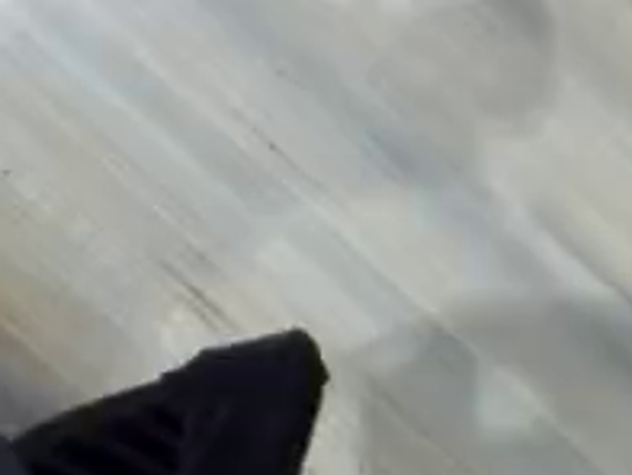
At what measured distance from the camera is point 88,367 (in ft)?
1.565

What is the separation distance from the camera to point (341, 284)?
0.465m

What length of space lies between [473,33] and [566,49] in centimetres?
3.7

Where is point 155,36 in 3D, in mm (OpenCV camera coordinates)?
(-58, -76, 472)

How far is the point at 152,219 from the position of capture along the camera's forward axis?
473 mm

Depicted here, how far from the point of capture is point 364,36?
0.462 metres

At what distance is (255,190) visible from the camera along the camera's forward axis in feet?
1.536

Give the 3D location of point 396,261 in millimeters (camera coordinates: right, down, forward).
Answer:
(32, 9, 462)

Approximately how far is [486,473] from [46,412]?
0.169 meters

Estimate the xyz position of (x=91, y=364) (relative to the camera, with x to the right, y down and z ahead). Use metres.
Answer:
(-0.083, 0.049, 0.477)

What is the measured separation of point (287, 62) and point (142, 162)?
66 mm

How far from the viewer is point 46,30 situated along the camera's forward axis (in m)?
0.476

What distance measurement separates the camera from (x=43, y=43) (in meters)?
0.477

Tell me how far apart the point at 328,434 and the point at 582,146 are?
0.493ft

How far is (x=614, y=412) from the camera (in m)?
0.453

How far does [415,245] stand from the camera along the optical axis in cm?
46.1
